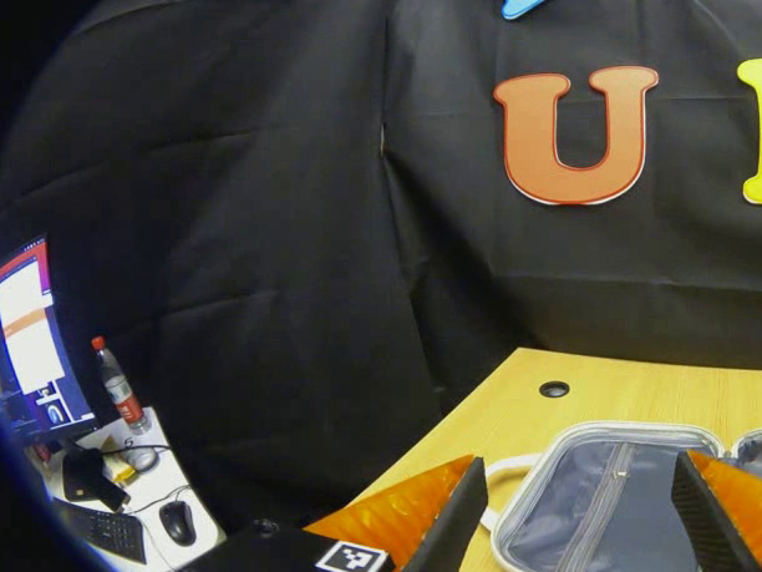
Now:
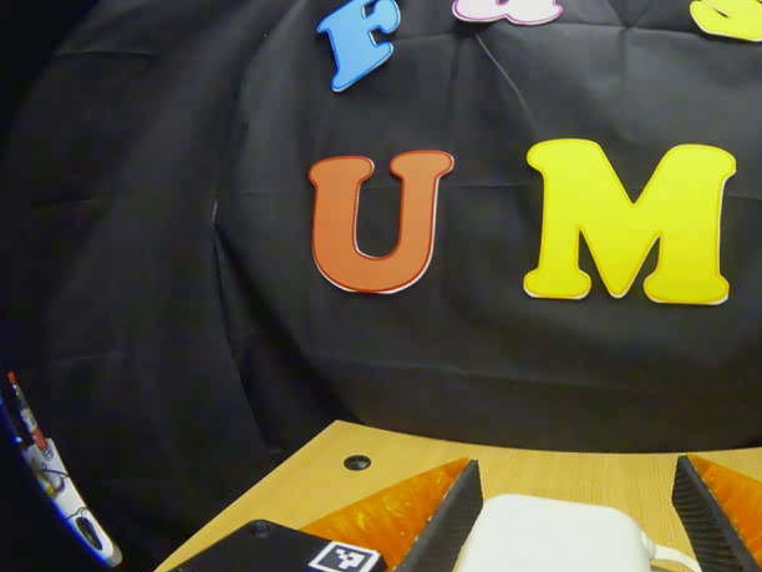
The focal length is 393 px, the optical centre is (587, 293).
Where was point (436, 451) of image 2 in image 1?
[636, 374]
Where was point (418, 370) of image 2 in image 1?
[630, 284]
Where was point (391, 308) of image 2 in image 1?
[595, 221]
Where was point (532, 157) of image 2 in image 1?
[742, 73]
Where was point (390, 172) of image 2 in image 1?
[590, 87]
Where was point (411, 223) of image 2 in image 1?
[620, 133]
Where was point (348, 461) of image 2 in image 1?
[543, 389]
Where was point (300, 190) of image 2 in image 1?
[485, 109]
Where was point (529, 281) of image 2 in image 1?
[749, 187]
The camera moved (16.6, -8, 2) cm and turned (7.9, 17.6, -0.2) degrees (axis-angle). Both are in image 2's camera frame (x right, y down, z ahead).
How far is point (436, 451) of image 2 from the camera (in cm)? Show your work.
Same point in image 1: (636, 374)
Lens distortion: too large to triangulate
Estimated depth ≈ 62.6 cm
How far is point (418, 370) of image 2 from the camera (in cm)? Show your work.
Same point in image 1: (630, 284)
Lens distortion: too large to triangulate
Estimated depth ≈ 64.8 cm
